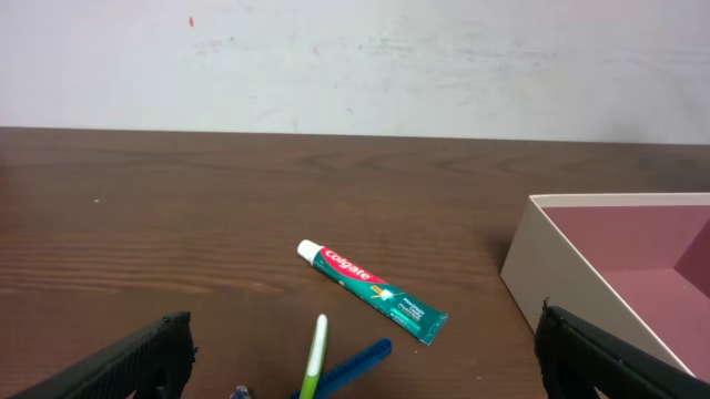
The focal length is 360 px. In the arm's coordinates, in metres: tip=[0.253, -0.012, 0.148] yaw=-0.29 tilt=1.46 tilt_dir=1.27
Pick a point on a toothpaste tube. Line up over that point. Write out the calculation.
Toothpaste tube: pixel (401, 306)
Where the gripper would land: below the picture
Offset right in the picture ≈ 0.047 m
Offset up in the picture ≈ 0.137 m
Picture right, in the arm's axes = (cos(yaw), sin(yaw)) = (cos(-0.29), sin(-0.29)) = (0.958, -0.286)
Picture up, in the arm's axes = (-sin(yaw), cos(yaw)) = (0.286, 0.958)
Move = offset right * picture right + offset up * picture up = 0.047 * (0.958, -0.286) + 0.137 * (0.286, 0.958) = (0.084, 0.118) m
New position = tip + move = (0.253, -0.012) + (0.084, 0.118) = (0.337, 0.106) m
Length of the move = sqrt(0.084^2 + 0.118^2) = 0.145 m
Lined up to begin with (within 0.02 m)? 0.145 >= 0.02, so no
